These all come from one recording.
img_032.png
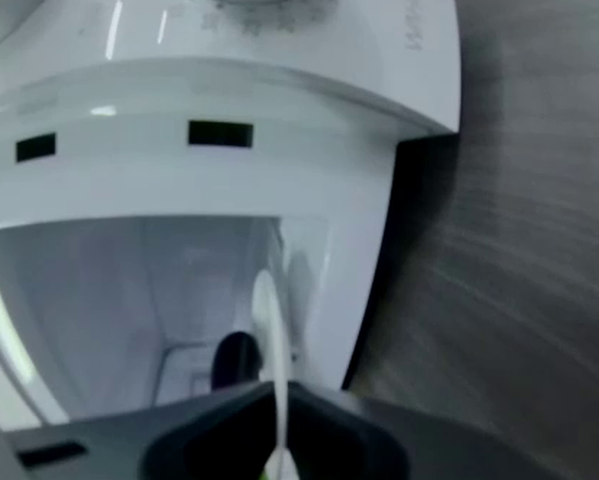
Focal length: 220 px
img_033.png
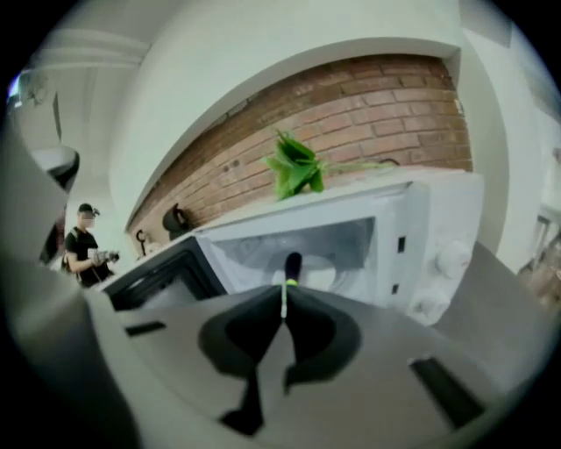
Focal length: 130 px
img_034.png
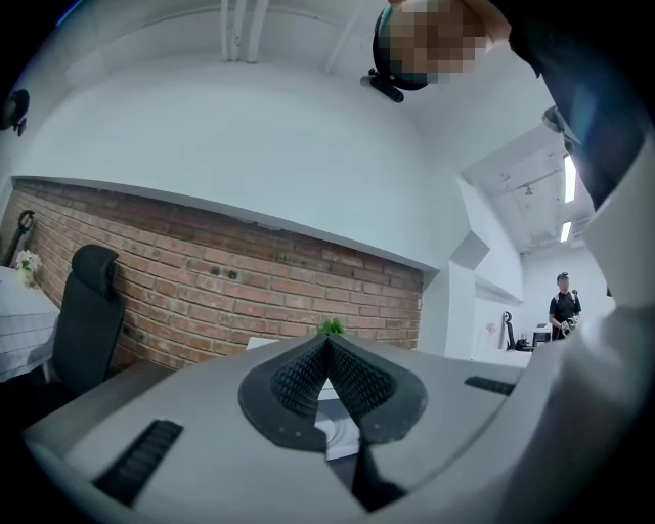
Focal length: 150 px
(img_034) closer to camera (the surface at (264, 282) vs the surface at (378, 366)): The surface at (378, 366)
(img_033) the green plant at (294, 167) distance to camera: 0.196 m
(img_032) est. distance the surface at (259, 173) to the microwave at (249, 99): 0.028 m
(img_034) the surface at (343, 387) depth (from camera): 0.083 m
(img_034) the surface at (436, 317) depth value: 0.769 m
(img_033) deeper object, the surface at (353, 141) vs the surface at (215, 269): The surface at (353, 141)
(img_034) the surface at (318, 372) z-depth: 0.091 m
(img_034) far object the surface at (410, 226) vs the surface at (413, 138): The surface at (413, 138)
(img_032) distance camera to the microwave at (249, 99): 0.066 m
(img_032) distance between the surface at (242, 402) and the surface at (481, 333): 0.105 m
